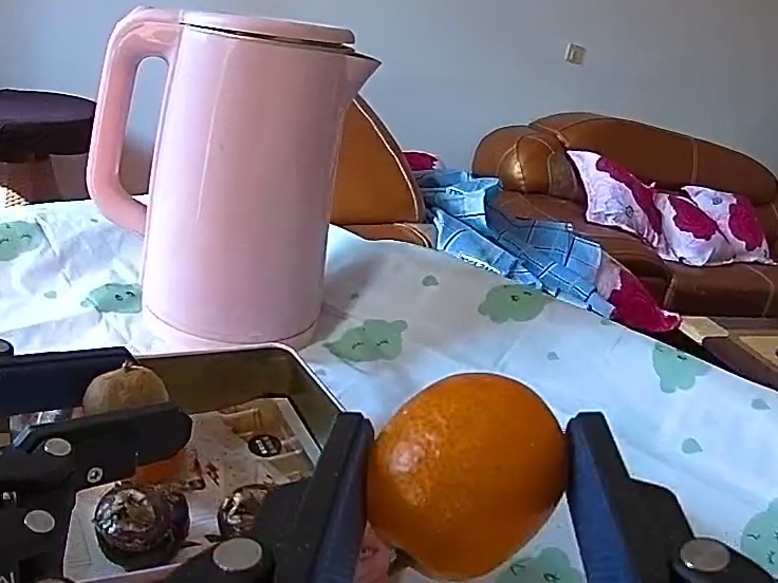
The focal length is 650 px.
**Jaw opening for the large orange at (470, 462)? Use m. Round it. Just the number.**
0.03

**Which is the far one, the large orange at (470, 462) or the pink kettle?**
pink kettle

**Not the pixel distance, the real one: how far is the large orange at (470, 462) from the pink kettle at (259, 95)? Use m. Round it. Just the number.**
0.33

